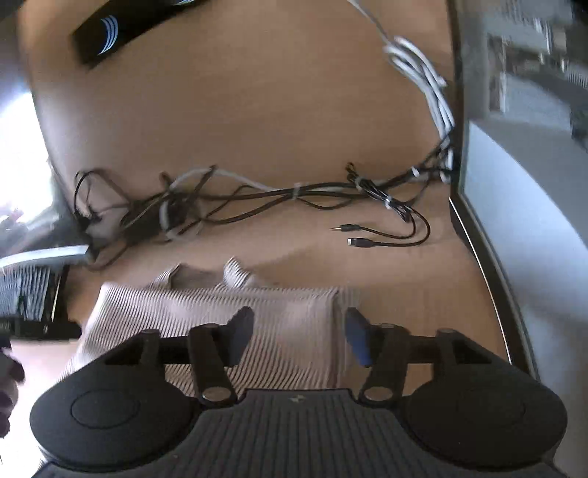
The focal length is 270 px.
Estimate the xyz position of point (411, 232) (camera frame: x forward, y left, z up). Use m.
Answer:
(0.285, -0.123, 0.018)

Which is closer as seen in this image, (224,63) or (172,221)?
(224,63)

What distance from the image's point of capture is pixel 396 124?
0.962 ft

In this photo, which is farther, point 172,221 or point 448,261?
point 172,221

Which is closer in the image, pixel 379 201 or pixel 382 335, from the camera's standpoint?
pixel 382 335

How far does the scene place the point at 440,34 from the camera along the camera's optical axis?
0.663 ft

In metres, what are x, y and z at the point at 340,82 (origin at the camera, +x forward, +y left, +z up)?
(0.272, -0.045, 0.193)

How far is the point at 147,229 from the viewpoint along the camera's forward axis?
38.6cm

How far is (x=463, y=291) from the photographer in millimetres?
217

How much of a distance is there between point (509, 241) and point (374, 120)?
0.684ft

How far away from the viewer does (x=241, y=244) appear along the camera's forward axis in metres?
0.331

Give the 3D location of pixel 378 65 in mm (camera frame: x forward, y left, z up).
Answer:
(248, -88, 208)

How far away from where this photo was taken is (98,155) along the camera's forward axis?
354 millimetres

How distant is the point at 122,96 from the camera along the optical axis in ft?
0.956

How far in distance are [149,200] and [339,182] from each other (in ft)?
1.021

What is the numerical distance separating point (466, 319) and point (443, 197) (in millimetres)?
164

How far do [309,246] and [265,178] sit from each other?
128 mm

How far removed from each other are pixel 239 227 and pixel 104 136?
0.288 meters

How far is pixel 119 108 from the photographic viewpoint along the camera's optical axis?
0.996ft

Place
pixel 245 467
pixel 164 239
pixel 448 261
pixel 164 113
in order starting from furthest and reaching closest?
1. pixel 164 239
2. pixel 164 113
3. pixel 448 261
4. pixel 245 467

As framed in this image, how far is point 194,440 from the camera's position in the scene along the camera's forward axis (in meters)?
0.040

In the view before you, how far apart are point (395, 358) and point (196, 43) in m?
0.369

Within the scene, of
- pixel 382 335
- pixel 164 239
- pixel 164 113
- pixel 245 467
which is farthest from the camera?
pixel 164 239
